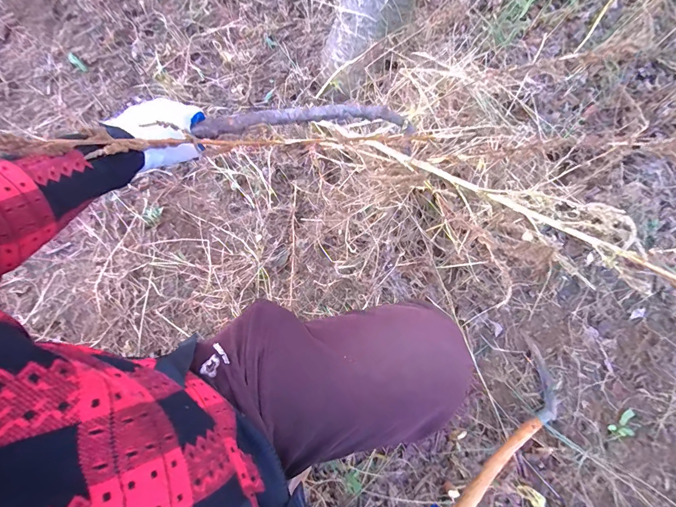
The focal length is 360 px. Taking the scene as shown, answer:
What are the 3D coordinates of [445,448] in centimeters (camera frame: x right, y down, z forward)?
(22.4, 40.5, 74.8)

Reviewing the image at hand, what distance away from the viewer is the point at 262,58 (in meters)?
1.07

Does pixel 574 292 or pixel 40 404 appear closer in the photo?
pixel 40 404

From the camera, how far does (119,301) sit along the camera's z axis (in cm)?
82.7

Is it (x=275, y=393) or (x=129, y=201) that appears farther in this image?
(x=129, y=201)

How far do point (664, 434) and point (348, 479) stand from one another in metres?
0.68

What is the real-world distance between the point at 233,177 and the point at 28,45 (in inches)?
30.09

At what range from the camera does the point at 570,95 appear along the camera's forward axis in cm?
108.7

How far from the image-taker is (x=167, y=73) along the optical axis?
41.10 inches

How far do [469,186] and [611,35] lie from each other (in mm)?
903

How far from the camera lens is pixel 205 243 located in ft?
2.91

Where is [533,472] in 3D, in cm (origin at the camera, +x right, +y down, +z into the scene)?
(39.7, 44.7, 73.1)

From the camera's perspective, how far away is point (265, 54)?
107.4 centimetres

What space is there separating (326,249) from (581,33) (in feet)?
3.72

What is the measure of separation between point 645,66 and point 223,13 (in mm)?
1338

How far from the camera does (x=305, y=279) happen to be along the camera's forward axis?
2.881 feet

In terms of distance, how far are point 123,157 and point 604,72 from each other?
1.35 metres

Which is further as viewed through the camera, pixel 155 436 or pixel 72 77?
pixel 72 77

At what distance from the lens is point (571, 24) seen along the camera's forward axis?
1179 mm

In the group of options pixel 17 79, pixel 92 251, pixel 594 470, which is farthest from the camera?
pixel 17 79

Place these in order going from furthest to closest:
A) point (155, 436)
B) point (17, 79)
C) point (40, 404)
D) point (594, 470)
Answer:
1. point (17, 79)
2. point (594, 470)
3. point (155, 436)
4. point (40, 404)

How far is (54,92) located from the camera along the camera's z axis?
100.1 cm

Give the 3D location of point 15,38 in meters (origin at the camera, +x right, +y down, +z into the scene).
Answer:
(-0.960, -0.638, 1.068)
